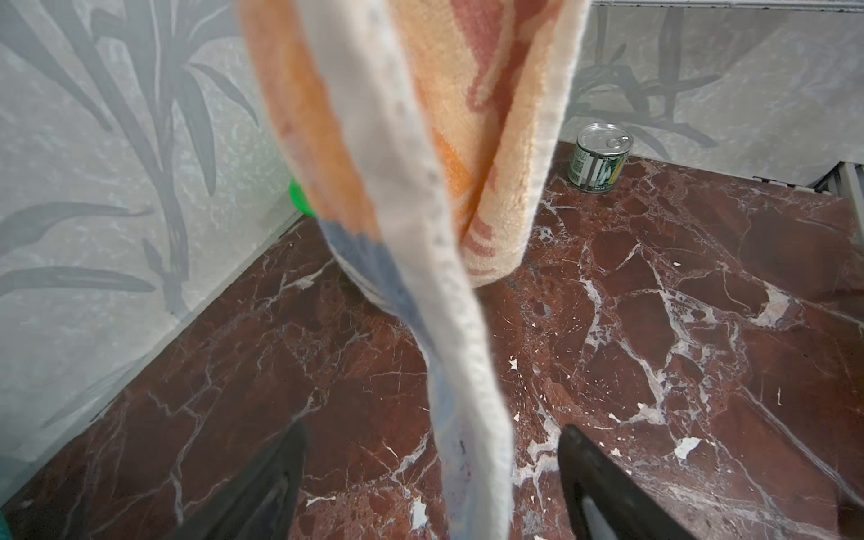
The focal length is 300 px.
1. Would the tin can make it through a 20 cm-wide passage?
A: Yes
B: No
A: Yes
